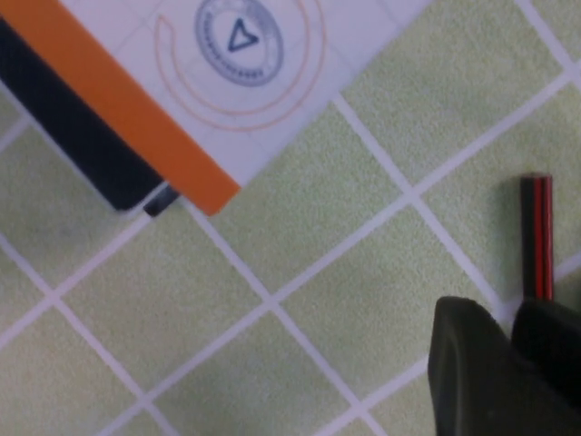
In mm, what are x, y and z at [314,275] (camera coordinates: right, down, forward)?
(8, 14, 149)

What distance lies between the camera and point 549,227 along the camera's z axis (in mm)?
137

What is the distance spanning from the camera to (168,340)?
0.157 meters

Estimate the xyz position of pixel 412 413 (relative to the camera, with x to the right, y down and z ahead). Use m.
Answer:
(0.036, 0.053, 0.155)

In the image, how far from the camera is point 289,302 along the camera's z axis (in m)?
0.151

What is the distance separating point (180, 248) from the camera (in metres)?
0.151

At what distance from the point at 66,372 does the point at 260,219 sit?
7.4 centimetres

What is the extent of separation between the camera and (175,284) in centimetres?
15.3

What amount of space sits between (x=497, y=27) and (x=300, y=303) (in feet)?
0.279

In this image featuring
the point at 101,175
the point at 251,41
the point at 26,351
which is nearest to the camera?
the point at 251,41

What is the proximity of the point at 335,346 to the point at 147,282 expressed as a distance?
0.055m

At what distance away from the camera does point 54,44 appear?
0.084 meters

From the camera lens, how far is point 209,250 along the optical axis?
15.0cm

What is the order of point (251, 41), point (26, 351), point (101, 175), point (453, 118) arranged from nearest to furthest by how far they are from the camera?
point (251, 41) → point (101, 175) → point (453, 118) → point (26, 351)

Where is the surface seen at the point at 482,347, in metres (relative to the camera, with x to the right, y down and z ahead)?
(0.032, 0.020, 0.090)

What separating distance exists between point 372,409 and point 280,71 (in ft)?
0.351

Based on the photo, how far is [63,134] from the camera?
10.8 cm

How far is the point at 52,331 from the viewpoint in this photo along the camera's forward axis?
15.9 centimetres

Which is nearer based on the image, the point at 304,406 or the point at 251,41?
the point at 251,41

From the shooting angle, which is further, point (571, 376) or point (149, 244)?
point (149, 244)

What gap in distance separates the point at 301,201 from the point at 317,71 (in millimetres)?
64

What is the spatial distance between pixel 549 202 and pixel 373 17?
7.8cm
